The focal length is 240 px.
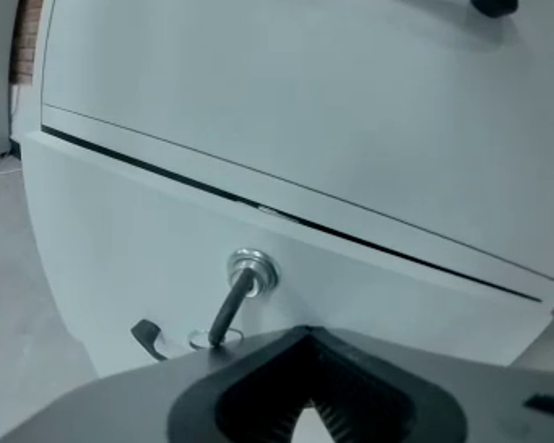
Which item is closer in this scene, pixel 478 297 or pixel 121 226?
pixel 478 297

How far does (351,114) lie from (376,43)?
0.093 ft

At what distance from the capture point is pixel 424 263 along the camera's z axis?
0.315ft

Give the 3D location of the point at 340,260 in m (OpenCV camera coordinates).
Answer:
(0.027, 0.017, 0.101)

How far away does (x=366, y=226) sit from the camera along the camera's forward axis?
9.5 centimetres

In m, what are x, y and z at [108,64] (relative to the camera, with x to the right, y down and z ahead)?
(-0.085, -0.076, 0.097)

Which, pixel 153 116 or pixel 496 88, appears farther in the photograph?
pixel 153 116

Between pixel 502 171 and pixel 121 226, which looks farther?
pixel 121 226

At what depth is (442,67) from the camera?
0.225ft

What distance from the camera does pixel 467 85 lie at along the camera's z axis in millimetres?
69

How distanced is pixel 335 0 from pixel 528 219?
126 millimetres

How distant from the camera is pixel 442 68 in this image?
0.226 feet

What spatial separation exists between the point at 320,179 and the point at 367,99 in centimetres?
3.5

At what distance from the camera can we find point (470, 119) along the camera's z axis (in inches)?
2.88

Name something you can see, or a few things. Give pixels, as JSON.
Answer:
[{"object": "key", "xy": [234, 309]}]

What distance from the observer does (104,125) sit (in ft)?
0.346

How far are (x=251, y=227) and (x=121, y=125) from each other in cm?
8.0

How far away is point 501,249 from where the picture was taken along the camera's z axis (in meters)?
0.086
